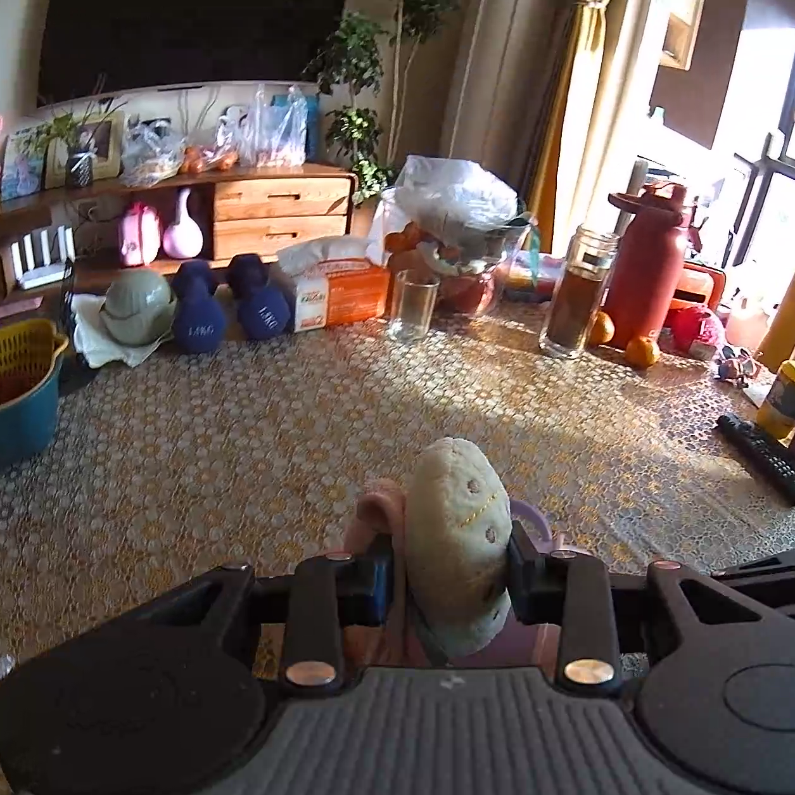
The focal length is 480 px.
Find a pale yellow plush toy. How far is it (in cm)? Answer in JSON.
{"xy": [457, 543], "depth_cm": 11.8}
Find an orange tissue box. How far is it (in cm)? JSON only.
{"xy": [336, 290], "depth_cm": 54.2}
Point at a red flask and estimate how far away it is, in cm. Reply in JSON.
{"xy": [646, 265], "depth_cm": 61.8}
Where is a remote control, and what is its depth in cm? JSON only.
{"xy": [769, 458], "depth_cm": 49.3}
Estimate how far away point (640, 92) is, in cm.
144.0
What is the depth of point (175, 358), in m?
0.463
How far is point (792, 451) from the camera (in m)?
0.523
